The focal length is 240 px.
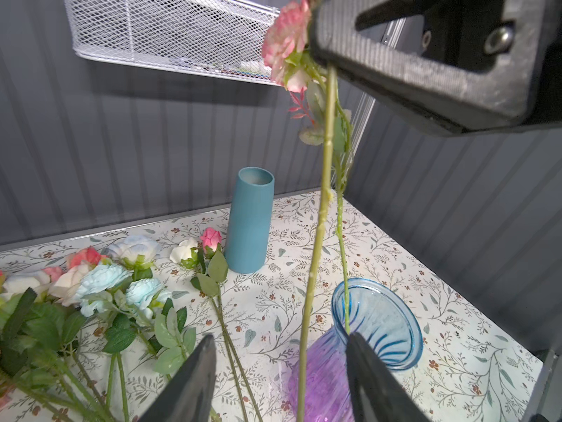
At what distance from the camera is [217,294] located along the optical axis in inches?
18.58

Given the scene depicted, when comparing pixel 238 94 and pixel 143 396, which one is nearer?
pixel 143 396

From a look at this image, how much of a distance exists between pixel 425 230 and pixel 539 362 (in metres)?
0.362

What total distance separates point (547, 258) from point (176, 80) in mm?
903

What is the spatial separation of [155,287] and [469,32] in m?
0.462

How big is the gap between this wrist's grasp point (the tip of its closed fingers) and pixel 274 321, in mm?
405

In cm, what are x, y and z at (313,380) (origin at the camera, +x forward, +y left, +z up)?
(31.4, -4.3, -21.0)

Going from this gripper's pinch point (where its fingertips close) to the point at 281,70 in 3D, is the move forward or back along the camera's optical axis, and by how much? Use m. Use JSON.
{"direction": "forward", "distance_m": 0.135}

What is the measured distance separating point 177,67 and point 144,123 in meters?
0.191

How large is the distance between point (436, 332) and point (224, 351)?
0.460m

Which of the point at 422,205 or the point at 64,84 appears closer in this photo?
the point at 64,84

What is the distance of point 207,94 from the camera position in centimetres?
55.0

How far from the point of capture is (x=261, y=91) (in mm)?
619

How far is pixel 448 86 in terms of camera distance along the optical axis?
8.2 cm

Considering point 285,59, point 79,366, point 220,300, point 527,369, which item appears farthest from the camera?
point 527,369

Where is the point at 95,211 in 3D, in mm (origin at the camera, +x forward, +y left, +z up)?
(557, 439, -2)

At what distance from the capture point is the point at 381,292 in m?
0.294

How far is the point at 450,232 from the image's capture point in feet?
2.263

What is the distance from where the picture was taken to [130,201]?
59.0 centimetres

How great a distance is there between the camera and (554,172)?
504mm

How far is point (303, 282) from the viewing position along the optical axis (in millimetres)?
557

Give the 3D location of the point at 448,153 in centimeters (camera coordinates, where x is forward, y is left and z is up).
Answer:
(66.0, -46.7, 14.9)

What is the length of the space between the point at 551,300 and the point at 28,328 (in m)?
0.978

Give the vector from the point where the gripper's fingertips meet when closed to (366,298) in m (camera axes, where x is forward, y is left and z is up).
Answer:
(0.204, -0.108, -0.053)

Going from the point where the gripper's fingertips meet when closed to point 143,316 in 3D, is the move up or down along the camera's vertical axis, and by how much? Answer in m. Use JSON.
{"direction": "down", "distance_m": 0.106}

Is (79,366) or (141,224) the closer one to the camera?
(79,366)

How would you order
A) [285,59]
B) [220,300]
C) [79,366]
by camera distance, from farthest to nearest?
[220,300] > [79,366] > [285,59]
